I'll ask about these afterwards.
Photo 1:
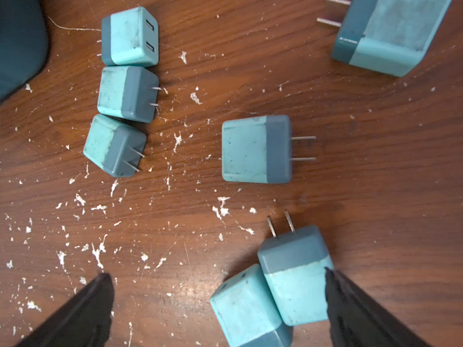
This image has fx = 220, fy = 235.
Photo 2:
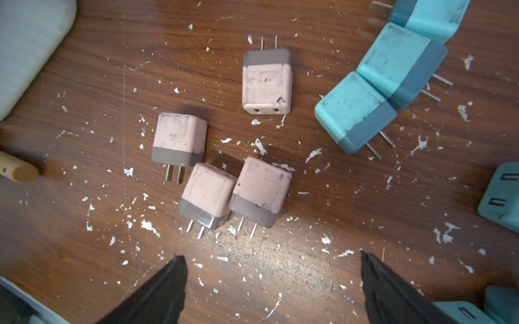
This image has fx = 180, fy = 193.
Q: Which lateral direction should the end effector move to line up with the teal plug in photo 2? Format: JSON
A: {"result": "right"}
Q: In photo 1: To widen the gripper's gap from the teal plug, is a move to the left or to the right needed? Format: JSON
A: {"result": "right"}
